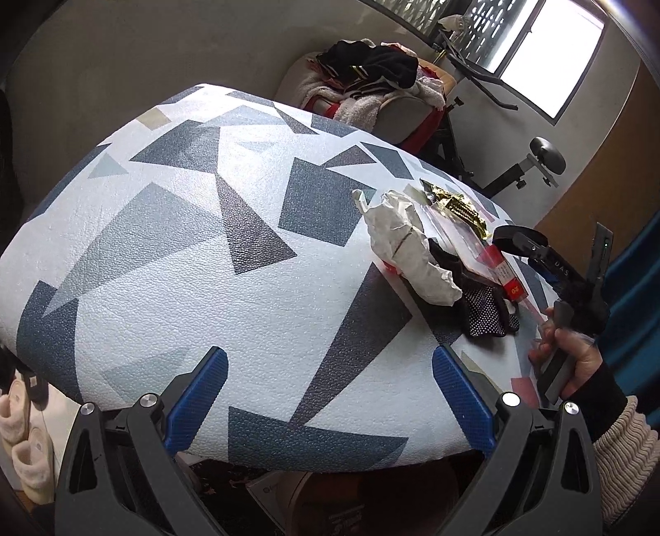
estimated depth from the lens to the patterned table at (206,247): 0.18 m
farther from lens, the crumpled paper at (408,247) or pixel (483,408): the crumpled paper at (408,247)
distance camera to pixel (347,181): 0.32 m
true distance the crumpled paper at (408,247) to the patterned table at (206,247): 0.15 m
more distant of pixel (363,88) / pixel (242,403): pixel (363,88)
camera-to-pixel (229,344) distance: 0.14 m
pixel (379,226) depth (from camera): 0.18 m
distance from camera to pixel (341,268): 0.22 m
